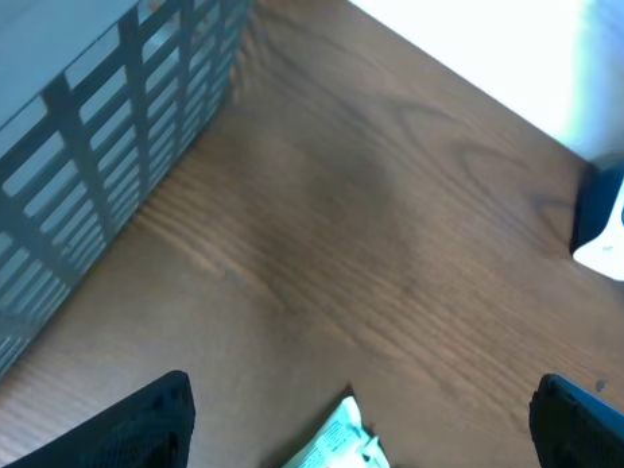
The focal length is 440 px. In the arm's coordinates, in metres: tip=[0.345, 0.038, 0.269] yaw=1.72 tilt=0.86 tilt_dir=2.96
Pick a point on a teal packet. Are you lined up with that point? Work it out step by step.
Teal packet: pixel (341, 459)
Where the gripper would land if lowered vertically: (228, 397)
Error right in the image ≈ 0.084 m
Error up in the image ≈ -0.044 m
Image right, in the arm's axes = (cos(yaw), sin(yaw)) = (cos(1.72), sin(1.72)) = (-0.149, 0.989)
Image up, in the arm's axes = (-sin(yaw), cos(yaw)) = (-0.989, -0.149)
Move = error right × image right + error up × image up = 0.084 × (-0.149, 0.989) + (-0.044) × (-0.989, -0.149) = (0.031, 0.090) m
Goal = tip + move = (0.345, 0.038) + (0.031, 0.090) = (0.376, 0.128) m
Length of the move = √(0.031² + 0.090²) = 0.095 m
Lined up (within 0.02 m)? 0.095 ≥ 0.02, so no
